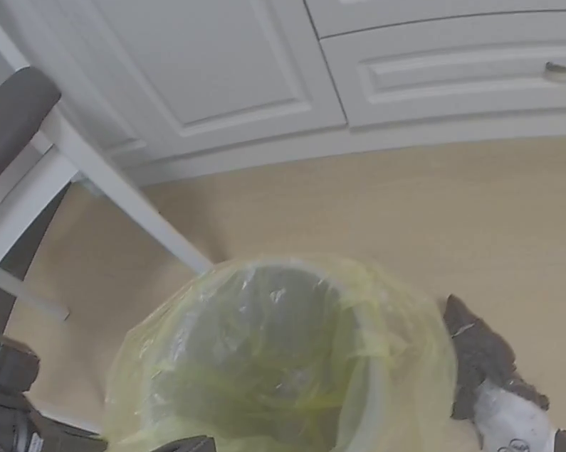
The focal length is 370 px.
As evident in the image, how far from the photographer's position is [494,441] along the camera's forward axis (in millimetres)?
325

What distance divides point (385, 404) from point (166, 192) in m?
0.815

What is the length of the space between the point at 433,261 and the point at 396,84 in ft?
0.976

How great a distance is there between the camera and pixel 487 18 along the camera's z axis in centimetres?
43.4

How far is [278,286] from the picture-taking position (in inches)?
13.25

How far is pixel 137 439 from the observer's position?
0.298 m

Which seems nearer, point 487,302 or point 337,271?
point 337,271

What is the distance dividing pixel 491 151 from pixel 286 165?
423 mm

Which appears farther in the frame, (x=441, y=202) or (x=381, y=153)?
(x=381, y=153)

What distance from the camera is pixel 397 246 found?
1.890ft

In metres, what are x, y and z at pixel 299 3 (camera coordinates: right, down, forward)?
(0.011, -0.323, 0.501)

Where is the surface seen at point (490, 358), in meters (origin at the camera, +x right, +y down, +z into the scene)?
(0.217, 0.142, 0.333)

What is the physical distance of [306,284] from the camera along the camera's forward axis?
0.321 m

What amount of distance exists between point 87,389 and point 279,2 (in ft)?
2.535

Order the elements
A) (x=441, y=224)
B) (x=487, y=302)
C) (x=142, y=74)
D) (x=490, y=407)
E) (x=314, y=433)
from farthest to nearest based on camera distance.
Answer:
(x=142, y=74) > (x=441, y=224) > (x=487, y=302) > (x=314, y=433) > (x=490, y=407)

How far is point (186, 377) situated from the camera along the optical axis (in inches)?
14.21

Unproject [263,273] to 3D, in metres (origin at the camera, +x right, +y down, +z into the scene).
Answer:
(-0.019, 0.043, 0.343)

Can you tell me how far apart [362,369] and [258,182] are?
0.602 meters

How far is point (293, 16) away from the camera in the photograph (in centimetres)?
51.9

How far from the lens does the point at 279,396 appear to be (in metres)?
0.409

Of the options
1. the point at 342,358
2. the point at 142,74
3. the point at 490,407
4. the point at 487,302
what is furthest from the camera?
the point at 142,74

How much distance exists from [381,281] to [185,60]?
0.534 meters

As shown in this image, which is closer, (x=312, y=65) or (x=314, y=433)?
(x=314, y=433)
